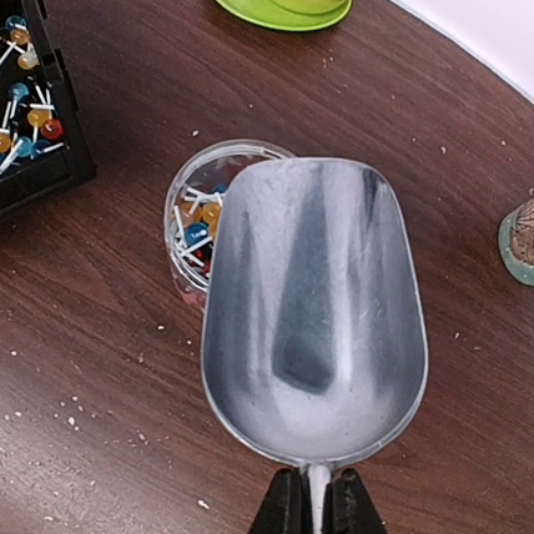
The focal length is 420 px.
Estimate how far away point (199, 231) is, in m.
0.240
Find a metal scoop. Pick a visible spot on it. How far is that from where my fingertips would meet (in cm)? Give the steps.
Where the fingertips would meet: pixel (317, 485), depth ≈ 9.2 cm
Metal scoop: pixel (313, 339), depth ≈ 11.9 cm
Forward = object depth - fingertip depth = 11.9 - 9.2 = 2.7 cm
Right of the fingertips ≈ -0.1 cm
Down from the fingertips ≈ -3.2 cm
Straight-line distance = √(forward² + right² + down²) = √(2.7² + (-0.1)² + (-3.2)²) = 4.2 cm
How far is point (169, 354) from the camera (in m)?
0.267
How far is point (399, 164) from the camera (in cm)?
35.9
